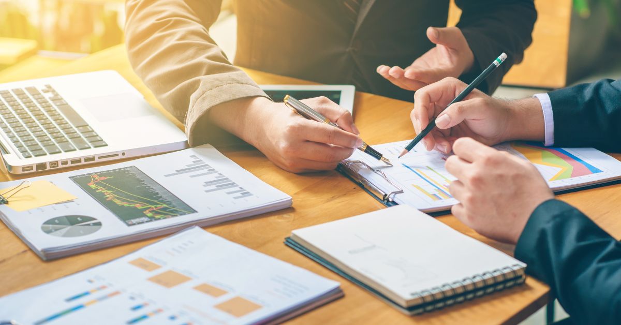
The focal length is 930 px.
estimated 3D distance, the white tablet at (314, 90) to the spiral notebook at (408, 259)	0.407 meters
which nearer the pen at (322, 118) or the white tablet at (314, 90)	The pen
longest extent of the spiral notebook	0.200 meters
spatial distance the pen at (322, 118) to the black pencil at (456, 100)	0.152 meters
